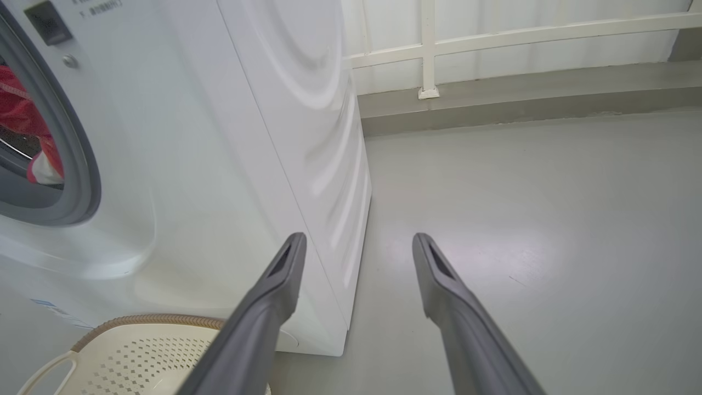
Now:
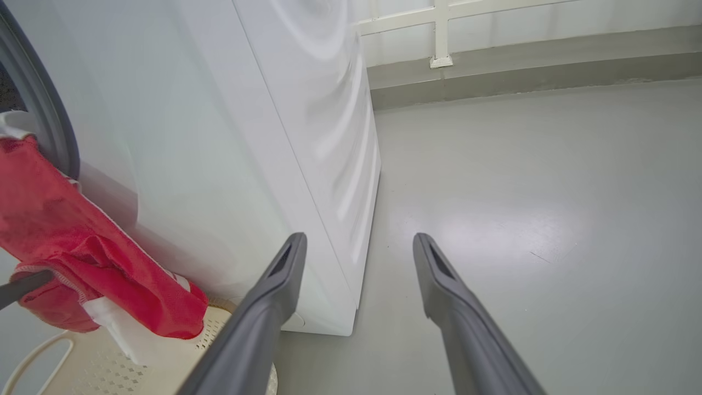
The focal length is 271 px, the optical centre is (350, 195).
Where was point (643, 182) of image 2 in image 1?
[613, 210]
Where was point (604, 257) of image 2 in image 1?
[576, 280]
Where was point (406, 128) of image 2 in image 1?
[396, 154]
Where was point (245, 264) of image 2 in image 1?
[246, 289]
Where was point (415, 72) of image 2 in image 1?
[404, 102]
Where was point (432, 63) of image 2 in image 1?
[420, 95]
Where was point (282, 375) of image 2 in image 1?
[277, 392]
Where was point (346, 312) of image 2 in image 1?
[338, 333]
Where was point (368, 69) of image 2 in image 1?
[360, 99]
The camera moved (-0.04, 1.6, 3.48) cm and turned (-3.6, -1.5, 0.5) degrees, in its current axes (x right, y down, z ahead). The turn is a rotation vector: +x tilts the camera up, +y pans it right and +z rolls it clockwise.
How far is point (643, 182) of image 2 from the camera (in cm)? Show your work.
In image 1: (613, 210)
Lens distortion: too large to triangulate
Depth by eye ≈ 46.8 cm
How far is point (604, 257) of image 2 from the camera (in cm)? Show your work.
In image 1: (576, 280)
Lens distortion: too large to triangulate
Depth by eye ≈ 39.3 cm
